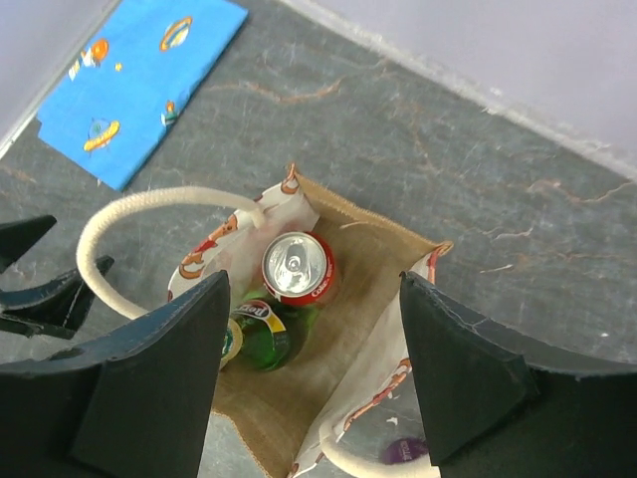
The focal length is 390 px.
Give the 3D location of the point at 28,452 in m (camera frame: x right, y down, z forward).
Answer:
(-0.038, 0.028, 0.050)

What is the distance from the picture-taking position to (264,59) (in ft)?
1.62

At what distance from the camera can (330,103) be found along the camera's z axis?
470 mm

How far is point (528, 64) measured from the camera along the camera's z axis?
37.5 cm

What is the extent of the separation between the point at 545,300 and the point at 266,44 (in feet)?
1.47

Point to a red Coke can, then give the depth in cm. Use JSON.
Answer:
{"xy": [298, 267], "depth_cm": 31.8}

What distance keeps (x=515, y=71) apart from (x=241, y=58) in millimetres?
325

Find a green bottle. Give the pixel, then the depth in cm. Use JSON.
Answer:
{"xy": [261, 334], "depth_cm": 29.4}

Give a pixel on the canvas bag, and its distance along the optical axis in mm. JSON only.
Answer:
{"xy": [359, 329], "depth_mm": 410}

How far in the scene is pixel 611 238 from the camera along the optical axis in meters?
0.40

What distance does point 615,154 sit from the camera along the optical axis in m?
0.40

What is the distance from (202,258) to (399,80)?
1.047 ft

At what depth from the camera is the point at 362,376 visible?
34.7 cm

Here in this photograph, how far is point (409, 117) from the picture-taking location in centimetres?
45.3

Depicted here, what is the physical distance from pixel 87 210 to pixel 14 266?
11.4 centimetres

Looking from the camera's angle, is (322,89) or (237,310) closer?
(237,310)

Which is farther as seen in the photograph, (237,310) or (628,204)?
(628,204)

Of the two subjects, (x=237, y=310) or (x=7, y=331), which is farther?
(x=7, y=331)

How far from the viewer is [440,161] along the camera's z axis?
438 millimetres

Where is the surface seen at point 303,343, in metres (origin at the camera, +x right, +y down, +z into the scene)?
(-0.015, 0.103, 0.390)
